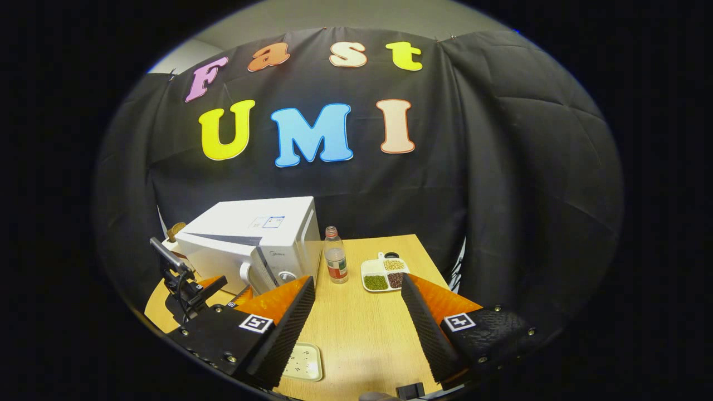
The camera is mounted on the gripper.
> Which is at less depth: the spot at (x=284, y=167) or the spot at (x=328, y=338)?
the spot at (x=328, y=338)
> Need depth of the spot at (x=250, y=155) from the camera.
around 67.5 centimetres
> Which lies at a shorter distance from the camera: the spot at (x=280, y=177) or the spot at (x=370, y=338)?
the spot at (x=370, y=338)
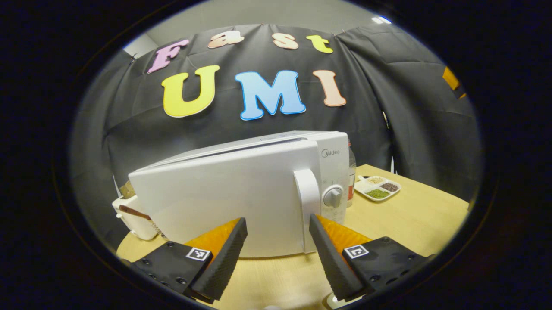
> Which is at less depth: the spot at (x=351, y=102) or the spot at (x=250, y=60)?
the spot at (x=250, y=60)
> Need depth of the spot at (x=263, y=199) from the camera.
around 16.6 centimetres
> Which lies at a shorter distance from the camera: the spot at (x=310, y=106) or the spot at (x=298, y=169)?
the spot at (x=298, y=169)
